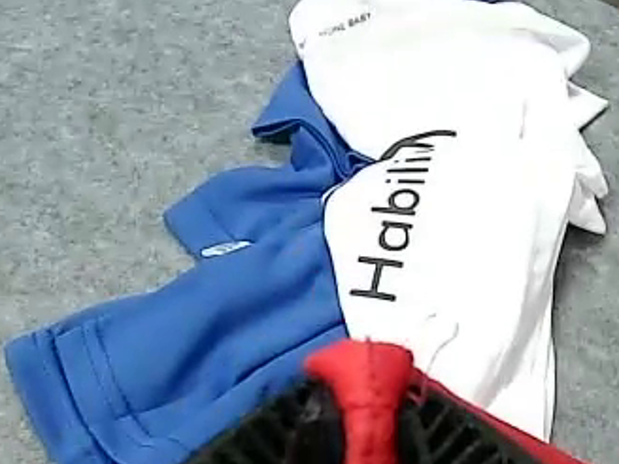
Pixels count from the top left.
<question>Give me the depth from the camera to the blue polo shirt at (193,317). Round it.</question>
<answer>The blue polo shirt at (193,317) sits about 36 centimetres away.</answer>
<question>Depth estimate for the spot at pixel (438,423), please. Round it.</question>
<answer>About 12 centimetres.</answer>
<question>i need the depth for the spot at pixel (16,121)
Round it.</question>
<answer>45 centimetres or so.</answer>
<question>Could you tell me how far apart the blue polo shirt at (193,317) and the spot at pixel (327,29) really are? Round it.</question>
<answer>Roughly 18 centimetres.</answer>
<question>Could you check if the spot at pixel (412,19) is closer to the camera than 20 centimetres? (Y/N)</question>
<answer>N</answer>
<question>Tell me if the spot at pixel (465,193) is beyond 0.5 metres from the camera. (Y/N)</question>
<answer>N</answer>
